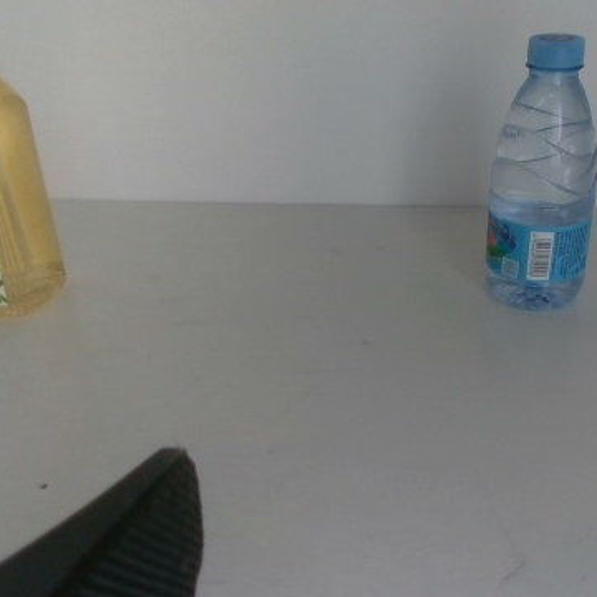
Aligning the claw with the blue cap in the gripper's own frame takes 85 millimeters to the right and 56 millimeters up.
